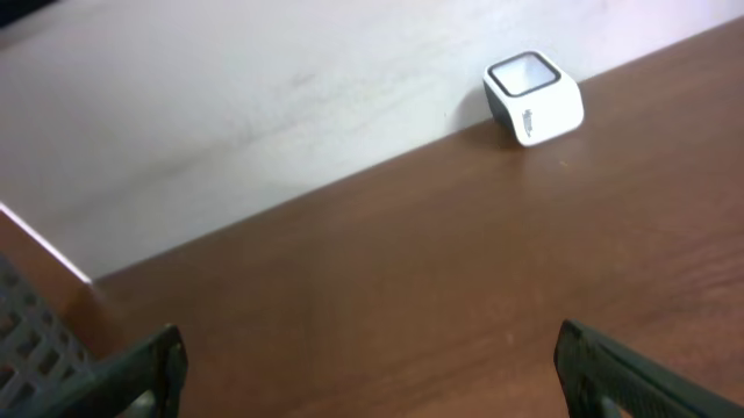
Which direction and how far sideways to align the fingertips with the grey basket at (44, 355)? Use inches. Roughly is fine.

left 10

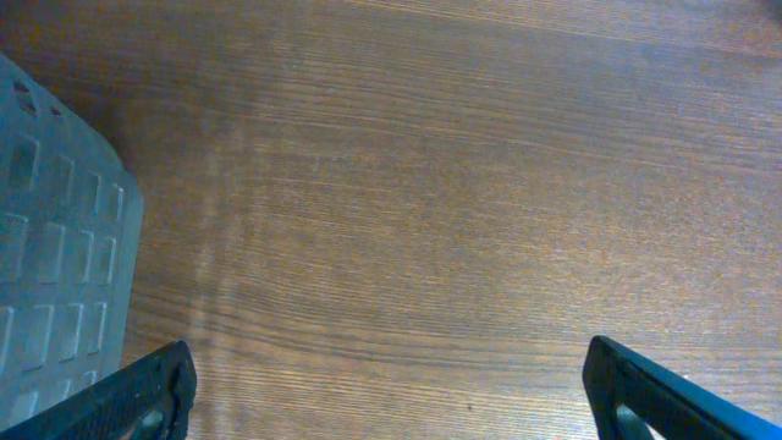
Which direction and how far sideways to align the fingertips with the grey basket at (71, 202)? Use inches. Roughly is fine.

left 6

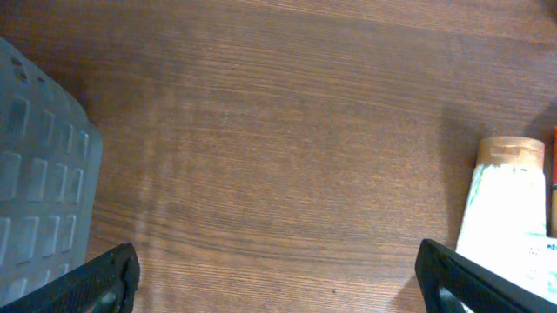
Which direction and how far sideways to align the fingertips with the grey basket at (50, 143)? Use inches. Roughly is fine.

left 6

